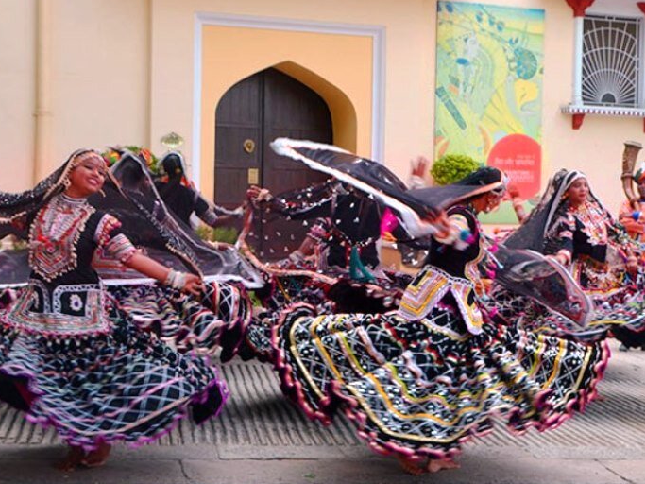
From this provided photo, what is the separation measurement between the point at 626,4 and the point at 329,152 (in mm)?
10063

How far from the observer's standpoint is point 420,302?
5478mm

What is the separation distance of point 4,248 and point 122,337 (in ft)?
9.28

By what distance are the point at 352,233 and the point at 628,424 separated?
2.26m

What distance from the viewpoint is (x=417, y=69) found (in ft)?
44.3

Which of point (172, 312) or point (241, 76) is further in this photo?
point (241, 76)

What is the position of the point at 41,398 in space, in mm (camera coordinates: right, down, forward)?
(-1249, 693, 4789)

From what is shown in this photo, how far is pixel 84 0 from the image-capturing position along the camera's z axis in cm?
1224

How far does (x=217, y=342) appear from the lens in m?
7.04

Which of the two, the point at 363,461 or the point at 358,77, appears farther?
the point at 358,77

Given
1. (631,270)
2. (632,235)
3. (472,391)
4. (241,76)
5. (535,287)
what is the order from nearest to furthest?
(472,391), (535,287), (631,270), (632,235), (241,76)

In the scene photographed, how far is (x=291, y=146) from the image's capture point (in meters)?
5.82

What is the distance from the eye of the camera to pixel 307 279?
7.79 meters

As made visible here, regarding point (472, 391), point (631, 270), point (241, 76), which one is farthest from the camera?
point (241, 76)

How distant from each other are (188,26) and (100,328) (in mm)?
8018

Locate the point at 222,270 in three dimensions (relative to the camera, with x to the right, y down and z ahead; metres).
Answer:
(-0.69, 0.20, 7.42)

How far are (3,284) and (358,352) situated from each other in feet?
8.65

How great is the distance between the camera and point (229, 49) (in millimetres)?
12801

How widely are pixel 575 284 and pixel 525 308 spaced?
1145mm

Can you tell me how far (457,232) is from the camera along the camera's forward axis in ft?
17.8

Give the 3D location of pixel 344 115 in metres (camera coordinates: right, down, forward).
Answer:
(0.28, -1.60, 13.71)

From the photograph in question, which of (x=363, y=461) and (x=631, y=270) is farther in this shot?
(x=631, y=270)

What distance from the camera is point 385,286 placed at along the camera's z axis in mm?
7185
